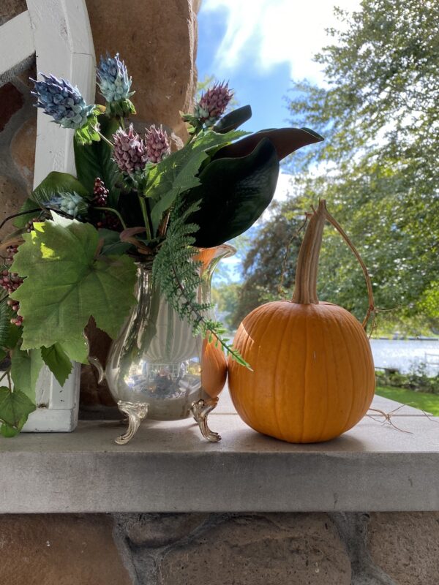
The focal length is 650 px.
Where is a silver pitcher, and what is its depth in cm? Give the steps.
Position in the image: (166, 358)
Endpoints: (126, 442), (200, 250)
Size in pixels = sqrt((200 - 126)^2 + (442 - 250)^2) = 206 px
Actual size ≈ 21.1 cm
Distance from the camera = focal length * actual size / size in pixels = 650 * 21.1 / 206 = 66.6 cm
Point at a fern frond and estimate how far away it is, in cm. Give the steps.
Position in the image: (186, 278)
Endpoints: (173, 209), (238, 363)
Size in pixels = sqrt((238 - 173)^2 + (363 - 209)^2) = 167 px
Actual size ≈ 15.3 cm
Distance from the camera = focal length * actual size / size in pixels = 650 * 15.3 / 167 = 59.6 cm
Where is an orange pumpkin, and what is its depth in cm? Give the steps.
Position in the image: (303, 359)
Endpoints: (296, 440), (323, 201)
Size in pixels = sqrt((323 - 296)^2 + (440 - 201)^2) = 241 px
Actual size ≈ 24.9 cm
Distance from the camera = focal length * actual size / size in pixels = 650 * 24.9 / 241 = 67.2 cm
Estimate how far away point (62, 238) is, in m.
0.581
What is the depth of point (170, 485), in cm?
63.9
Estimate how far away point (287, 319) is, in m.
0.679
